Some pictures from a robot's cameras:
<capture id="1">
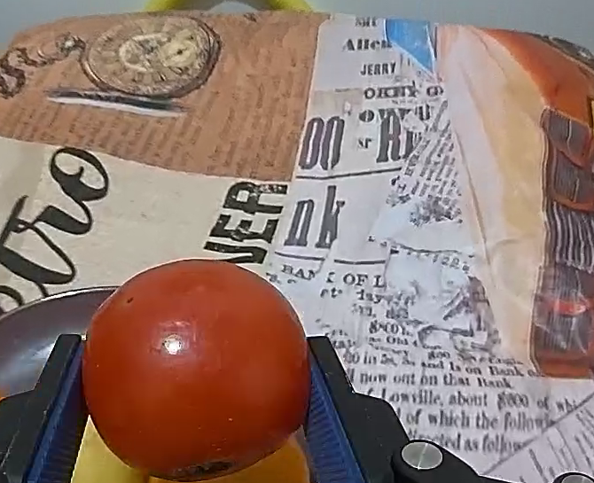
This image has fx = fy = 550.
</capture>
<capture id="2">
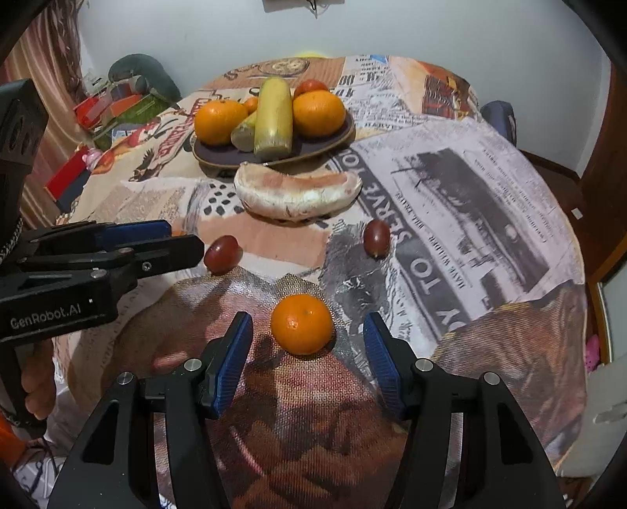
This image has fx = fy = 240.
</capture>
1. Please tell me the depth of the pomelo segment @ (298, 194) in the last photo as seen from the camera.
about 0.177 m
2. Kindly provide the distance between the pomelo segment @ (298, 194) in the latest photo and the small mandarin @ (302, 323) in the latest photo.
about 0.099 m
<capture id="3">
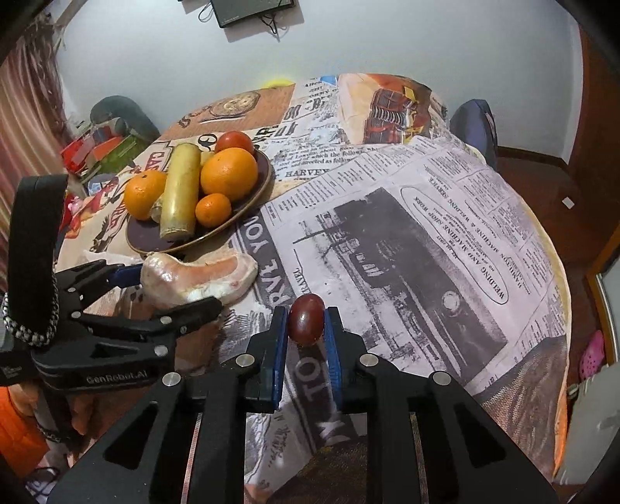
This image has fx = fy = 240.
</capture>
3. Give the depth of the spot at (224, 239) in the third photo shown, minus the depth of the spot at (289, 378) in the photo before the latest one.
0.089 m
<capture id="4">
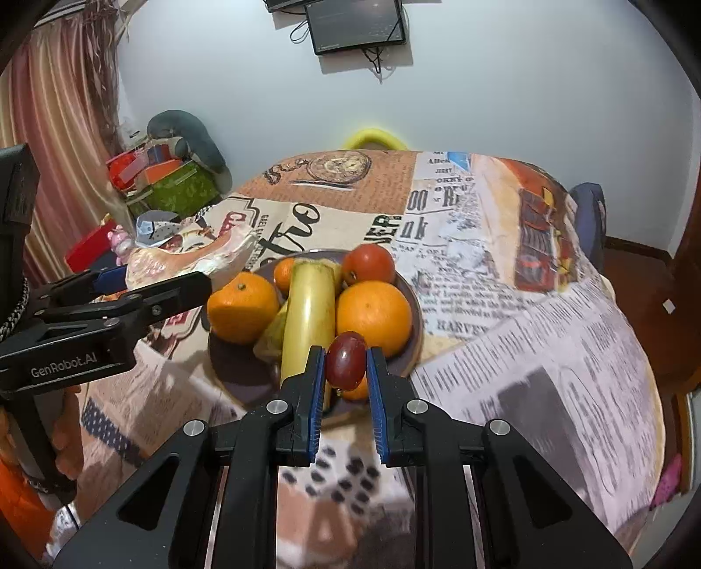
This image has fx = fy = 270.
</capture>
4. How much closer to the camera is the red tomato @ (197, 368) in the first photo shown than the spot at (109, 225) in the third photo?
0.198 m
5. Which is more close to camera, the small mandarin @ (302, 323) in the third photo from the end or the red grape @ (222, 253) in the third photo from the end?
the small mandarin
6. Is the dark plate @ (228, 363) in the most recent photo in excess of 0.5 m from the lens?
no
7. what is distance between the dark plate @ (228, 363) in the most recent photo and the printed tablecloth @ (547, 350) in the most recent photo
about 0.280 m
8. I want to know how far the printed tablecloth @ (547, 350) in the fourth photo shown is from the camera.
about 0.182 m
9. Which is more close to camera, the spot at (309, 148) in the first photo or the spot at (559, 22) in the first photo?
the spot at (309, 148) in the first photo
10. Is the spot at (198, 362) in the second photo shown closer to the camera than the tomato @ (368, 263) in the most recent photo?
yes
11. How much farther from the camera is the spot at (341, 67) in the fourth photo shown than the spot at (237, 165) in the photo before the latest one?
0.690 m
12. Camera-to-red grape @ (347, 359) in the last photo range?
about 0.116 m
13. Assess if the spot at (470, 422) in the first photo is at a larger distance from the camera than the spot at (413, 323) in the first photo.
no
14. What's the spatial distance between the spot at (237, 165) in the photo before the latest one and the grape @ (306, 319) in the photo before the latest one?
about 0.164 m
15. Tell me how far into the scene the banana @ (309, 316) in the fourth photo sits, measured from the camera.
about 0.185 m
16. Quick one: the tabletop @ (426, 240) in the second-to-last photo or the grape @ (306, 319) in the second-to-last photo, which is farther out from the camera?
the tabletop
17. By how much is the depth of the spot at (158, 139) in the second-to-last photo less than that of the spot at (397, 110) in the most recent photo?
0.531 m
